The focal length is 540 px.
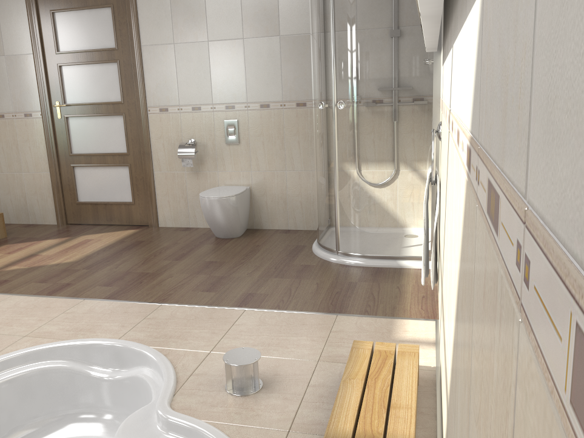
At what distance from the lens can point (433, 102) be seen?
10.6 feet

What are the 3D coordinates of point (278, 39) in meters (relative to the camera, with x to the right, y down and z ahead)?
(-0.10, -1.41, 4.22)

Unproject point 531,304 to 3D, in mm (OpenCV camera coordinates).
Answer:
(117, 42, 262)

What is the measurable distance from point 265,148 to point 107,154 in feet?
4.89

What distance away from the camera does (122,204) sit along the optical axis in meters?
4.93

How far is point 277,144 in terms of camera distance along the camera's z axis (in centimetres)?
442

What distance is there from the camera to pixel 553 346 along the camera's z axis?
216 mm

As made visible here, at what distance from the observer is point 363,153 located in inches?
134

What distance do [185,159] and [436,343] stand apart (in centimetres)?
279

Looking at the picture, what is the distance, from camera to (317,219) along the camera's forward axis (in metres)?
3.87

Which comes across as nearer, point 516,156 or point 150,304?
point 516,156

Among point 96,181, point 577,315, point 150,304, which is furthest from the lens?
point 96,181

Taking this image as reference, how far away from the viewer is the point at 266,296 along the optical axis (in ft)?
10.1

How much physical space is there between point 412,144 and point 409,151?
44 millimetres

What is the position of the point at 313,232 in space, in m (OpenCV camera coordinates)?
(0.18, 0.11, 4.44)

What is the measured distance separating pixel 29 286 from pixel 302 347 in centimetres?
199

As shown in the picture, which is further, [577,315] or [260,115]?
[260,115]

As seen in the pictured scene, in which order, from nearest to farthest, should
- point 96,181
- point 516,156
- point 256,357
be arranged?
point 516,156 < point 256,357 < point 96,181

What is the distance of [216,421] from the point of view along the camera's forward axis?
1.93m

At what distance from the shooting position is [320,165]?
3.67m

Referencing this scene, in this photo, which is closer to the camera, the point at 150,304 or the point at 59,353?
the point at 59,353

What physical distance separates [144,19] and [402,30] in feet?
7.66

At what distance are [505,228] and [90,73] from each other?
4.94 metres
